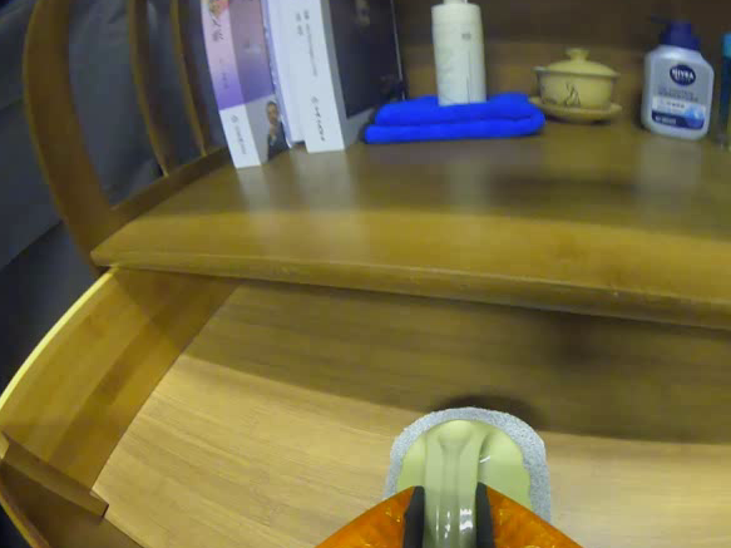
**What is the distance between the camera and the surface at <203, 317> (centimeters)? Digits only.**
34.3

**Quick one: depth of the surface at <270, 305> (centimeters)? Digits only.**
34.5

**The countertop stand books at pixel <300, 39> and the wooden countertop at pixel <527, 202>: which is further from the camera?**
countertop stand books

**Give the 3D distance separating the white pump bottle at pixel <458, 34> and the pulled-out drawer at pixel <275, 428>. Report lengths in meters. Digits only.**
0.370

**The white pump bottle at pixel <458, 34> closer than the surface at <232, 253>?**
no

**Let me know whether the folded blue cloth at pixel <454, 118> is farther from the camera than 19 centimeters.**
yes

